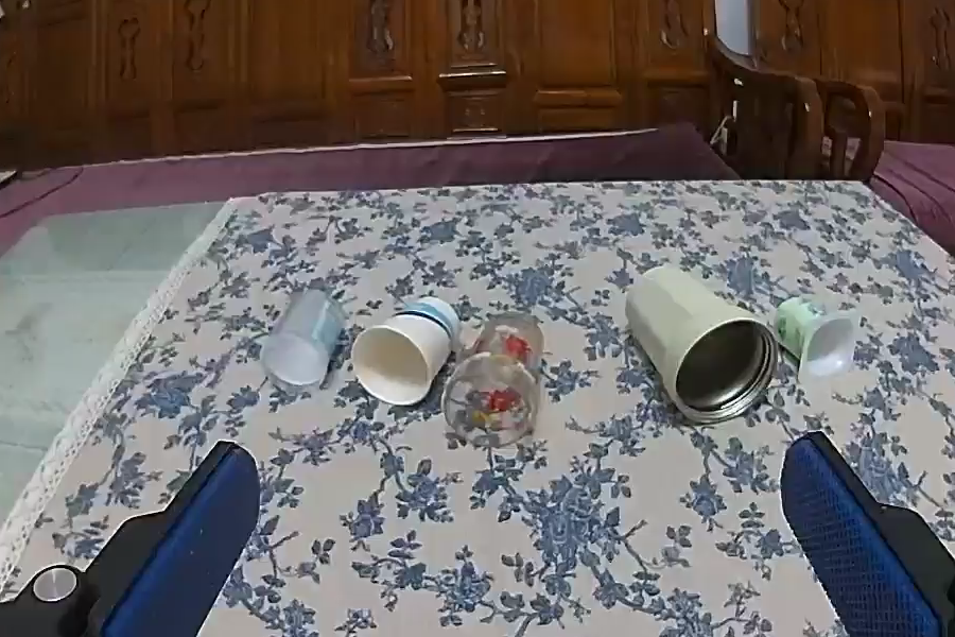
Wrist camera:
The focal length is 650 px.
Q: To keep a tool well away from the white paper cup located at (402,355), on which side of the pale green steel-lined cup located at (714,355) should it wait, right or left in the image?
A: Right
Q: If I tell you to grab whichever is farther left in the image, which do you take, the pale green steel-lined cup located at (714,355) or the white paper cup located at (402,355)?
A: The white paper cup
